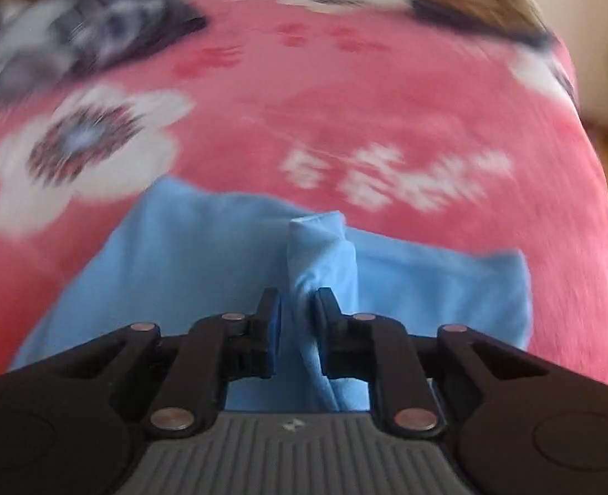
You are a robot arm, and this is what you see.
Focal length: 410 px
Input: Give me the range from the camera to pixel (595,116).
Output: ~1242 mm
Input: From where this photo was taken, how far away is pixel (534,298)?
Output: ~202 mm
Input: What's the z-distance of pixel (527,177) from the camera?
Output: ~276 mm
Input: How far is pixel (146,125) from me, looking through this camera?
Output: ~375 mm
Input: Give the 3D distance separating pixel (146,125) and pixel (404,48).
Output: ~344 mm
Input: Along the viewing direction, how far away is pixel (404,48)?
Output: ~491 mm
